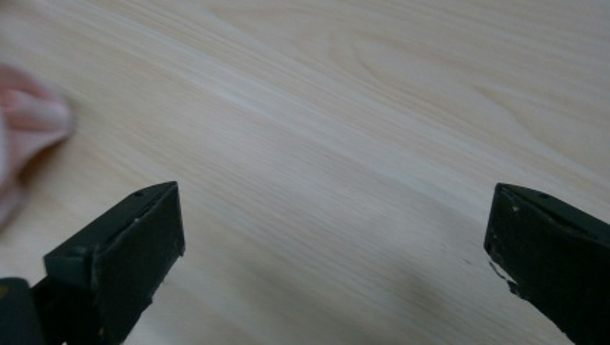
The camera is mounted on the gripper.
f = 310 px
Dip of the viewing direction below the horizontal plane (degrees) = 63 deg
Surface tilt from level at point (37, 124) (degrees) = 7 deg
